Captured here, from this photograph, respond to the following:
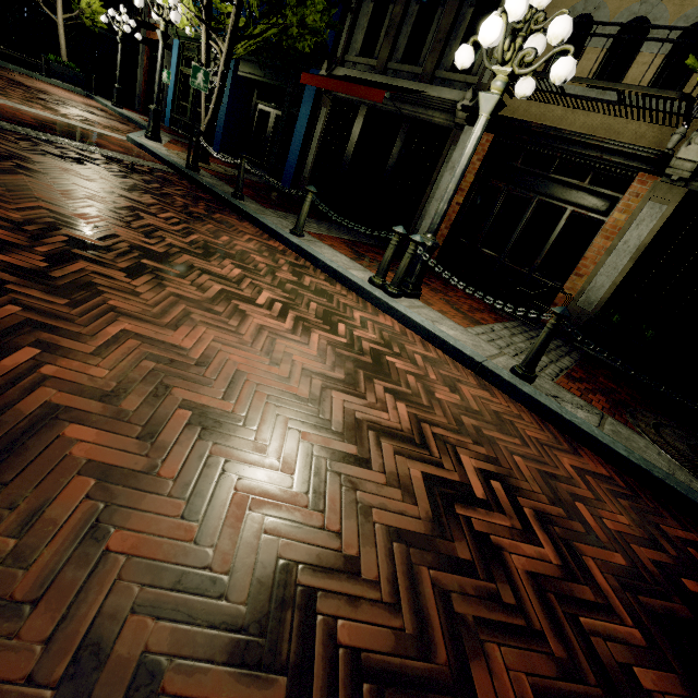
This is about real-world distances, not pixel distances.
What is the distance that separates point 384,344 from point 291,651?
2.82 meters

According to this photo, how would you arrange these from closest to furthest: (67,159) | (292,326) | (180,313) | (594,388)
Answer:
(180,313)
(292,326)
(594,388)
(67,159)

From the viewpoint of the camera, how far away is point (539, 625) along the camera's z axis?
5.14ft

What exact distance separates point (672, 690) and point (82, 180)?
725cm

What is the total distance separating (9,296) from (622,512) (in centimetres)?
447

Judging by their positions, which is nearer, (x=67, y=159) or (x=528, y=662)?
(x=528, y=662)

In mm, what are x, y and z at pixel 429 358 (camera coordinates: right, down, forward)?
(880, 102, 3830)

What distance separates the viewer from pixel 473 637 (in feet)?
4.66

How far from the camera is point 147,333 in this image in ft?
7.83

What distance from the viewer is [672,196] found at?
19.6 feet

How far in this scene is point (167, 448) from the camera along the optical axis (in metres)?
1.66

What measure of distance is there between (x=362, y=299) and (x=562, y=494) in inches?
125

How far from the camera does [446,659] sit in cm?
131

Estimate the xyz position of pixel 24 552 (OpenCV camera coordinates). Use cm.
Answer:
(-106, 66, 114)

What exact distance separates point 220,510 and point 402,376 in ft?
6.74

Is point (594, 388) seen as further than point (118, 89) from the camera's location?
No

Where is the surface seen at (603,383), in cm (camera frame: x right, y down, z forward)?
(371, 50, 509)

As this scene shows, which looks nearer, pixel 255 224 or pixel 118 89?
pixel 255 224

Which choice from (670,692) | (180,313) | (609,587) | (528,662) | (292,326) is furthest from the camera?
(292,326)

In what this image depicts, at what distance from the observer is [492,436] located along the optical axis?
2.86 m

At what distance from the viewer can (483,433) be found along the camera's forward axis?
2854mm

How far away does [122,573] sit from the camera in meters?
1.18

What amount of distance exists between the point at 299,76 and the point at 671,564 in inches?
557
